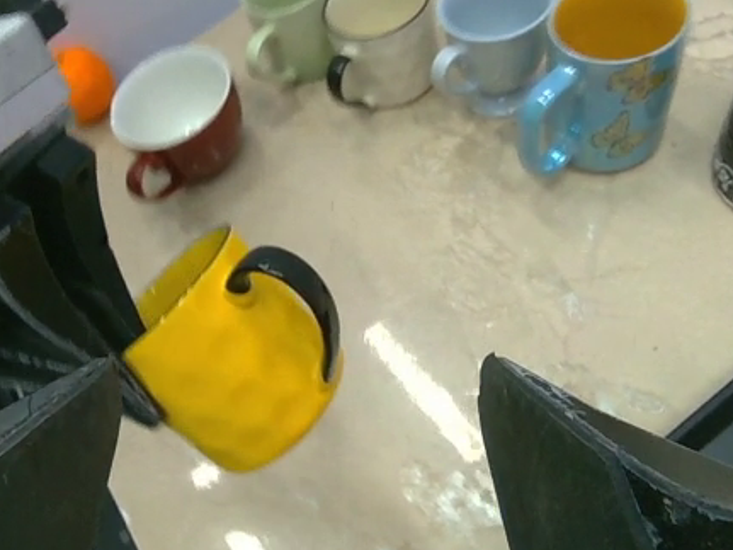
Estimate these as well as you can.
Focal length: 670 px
Prompt: Moving the black handle at (267, 261) only sideways to close the gap with the butterfly mug at (592, 116), does it go left or right?
Response: Right.

Prompt: If the black handle at (267, 261) and the butterfly mug at (592, 116) were lined up directly in front of the lens without changing how far each is from it, which would stay fully visible, the black handle at (267, 261) or the butterfly mug at (592, 116)?
Response: The black handle.

Prompt: Which vertical line of a 3x3 composition grid lies closer to the butterfly mug at (592, 116): left or right?
Response: Right.

Prompt: Leaving out the nearer of the butterfly mug at (592, 116) and the black handle at (267, 261) to the camera, is the butterfly mug at (592, 116) the one left?
Response: Yes.

